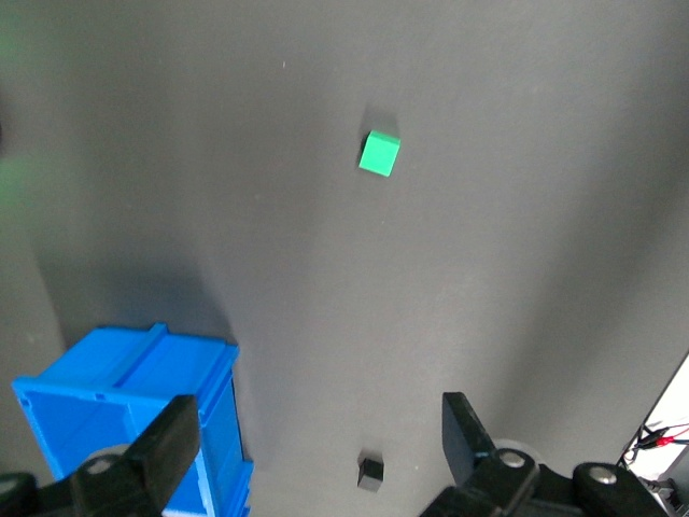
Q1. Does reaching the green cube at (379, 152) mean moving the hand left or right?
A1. Right.

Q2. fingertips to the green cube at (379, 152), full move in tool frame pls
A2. Right by 44 millimetres, up by 156 millimetres and forward by 301 millimetres.

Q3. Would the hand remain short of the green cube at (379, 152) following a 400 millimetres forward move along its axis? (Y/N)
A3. N.

